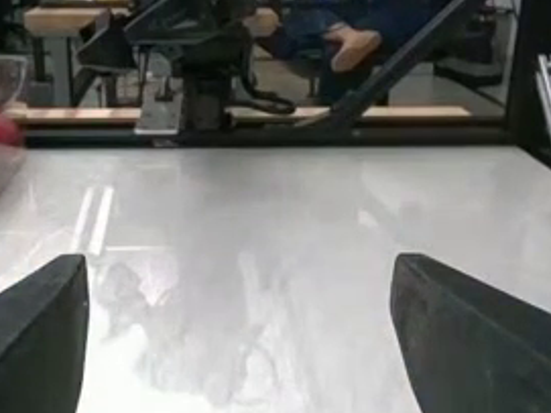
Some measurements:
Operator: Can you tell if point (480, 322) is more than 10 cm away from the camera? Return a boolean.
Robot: False
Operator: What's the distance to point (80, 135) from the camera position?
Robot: 74.2 cm.
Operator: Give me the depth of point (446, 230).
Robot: 58.3 cm.
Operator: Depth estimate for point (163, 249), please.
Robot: 52.3 cm.
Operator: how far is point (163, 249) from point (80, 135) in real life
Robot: 28.4 cm.
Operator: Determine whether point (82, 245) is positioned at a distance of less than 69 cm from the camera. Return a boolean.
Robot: True
